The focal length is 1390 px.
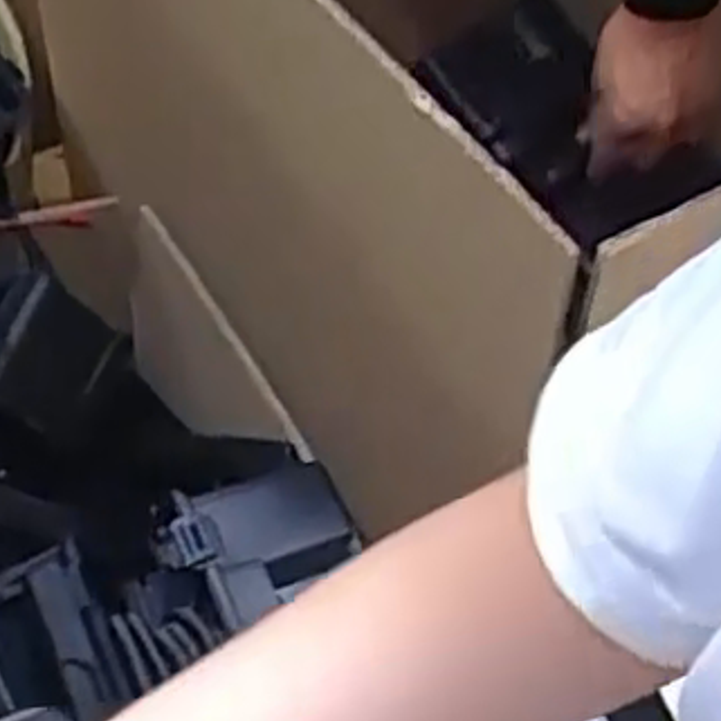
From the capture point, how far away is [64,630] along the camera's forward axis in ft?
2.012

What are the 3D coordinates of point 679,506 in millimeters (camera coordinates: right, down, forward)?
(85, 39, 376)

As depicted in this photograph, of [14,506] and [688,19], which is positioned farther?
[688,19]

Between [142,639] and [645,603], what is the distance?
280 millimetres

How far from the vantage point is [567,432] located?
430mm

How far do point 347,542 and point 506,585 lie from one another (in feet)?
0.780

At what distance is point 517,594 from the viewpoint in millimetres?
419

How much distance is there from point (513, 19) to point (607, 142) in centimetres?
12.2

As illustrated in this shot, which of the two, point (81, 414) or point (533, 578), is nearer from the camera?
point (533, 578)

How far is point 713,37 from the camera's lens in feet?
3.090

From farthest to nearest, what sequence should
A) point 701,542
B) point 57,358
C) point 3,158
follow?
point 3,158 → point 57,358 → point 701,542

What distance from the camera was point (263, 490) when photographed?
0.645m

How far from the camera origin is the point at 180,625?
0.613m

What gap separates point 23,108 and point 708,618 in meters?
0.679

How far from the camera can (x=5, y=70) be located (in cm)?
93.2

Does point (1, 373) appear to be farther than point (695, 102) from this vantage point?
No

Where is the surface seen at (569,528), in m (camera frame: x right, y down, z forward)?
(0.061, 0.049, 0.409)

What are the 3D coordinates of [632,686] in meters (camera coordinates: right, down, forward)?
(0.083, 0.099, 0.429)

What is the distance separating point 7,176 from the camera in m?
0.923

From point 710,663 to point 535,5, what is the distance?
73.3 cm

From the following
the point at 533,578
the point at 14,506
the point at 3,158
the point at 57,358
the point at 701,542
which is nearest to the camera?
the point at 701,542

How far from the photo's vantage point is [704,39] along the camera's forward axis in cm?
94.3

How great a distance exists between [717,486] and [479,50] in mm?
705
